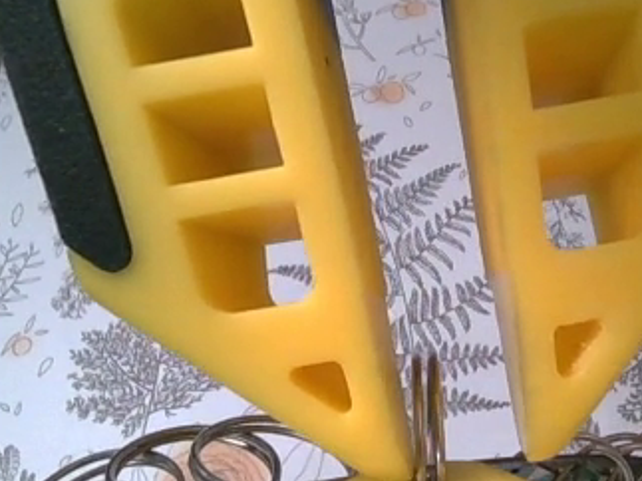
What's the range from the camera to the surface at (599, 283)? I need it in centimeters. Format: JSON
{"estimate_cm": 7.3}
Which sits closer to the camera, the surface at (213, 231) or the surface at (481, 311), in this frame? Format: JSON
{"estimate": "surface at (213, 231)"}
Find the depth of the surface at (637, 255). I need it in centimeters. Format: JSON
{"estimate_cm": 7.2}
